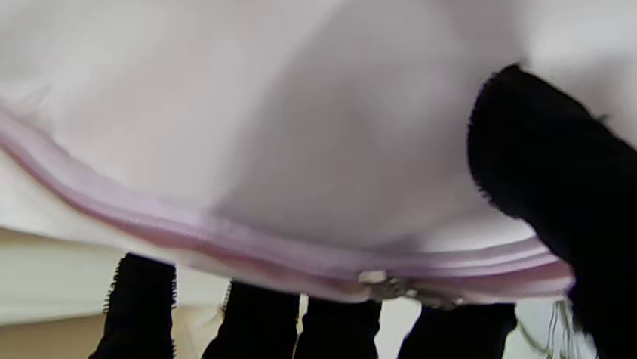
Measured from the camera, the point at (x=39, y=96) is 0.097 metres away.
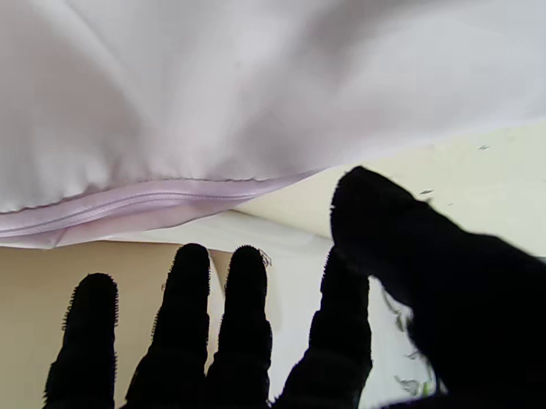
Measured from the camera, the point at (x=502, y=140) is 0.231 metres away.
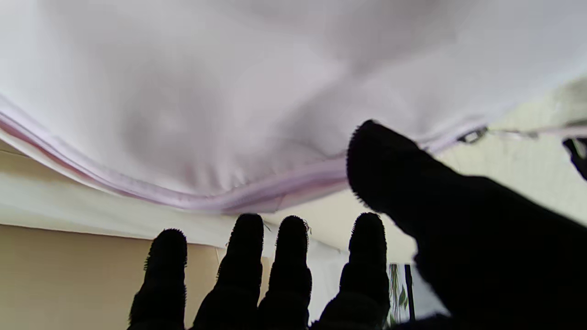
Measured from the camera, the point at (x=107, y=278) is 0.280 metres away.
